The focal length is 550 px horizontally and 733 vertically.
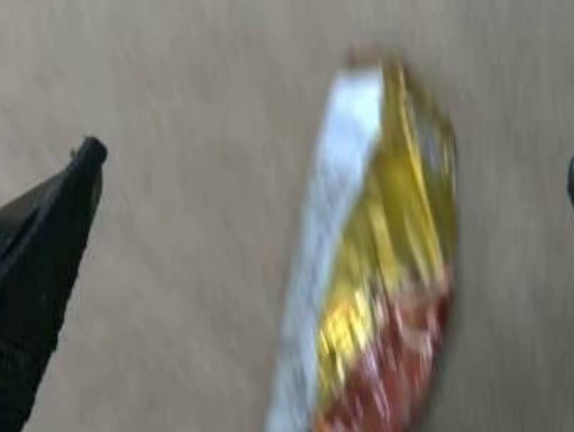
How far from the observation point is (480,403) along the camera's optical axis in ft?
0.548

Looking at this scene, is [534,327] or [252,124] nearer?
[534,327]

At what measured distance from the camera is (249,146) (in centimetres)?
21.0

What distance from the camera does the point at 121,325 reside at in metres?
0.188

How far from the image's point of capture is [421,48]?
0.719 ft

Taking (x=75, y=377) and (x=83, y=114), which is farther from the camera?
(x=83, y=114)

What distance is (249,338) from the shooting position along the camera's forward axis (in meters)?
0.183

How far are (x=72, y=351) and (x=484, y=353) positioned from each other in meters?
0.135

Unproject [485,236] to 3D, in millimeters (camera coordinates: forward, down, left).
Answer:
(187, 5, -68)

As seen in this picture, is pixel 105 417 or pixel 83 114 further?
pixel 83 114

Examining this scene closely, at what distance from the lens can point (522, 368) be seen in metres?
0.169

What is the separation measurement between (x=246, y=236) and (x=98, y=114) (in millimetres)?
77

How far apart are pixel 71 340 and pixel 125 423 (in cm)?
3.1

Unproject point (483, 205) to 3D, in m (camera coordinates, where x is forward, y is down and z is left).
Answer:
(0.191, -0.003, -0.069)

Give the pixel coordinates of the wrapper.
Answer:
(375, 306)

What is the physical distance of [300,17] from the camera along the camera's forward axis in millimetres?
232

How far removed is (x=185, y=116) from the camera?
0.218m

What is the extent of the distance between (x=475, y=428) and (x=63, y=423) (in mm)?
129
